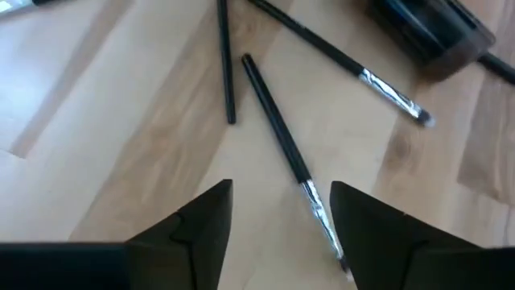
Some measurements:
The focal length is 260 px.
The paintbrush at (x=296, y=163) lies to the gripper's right.
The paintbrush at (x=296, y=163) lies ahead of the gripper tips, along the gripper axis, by 3.5 cm.
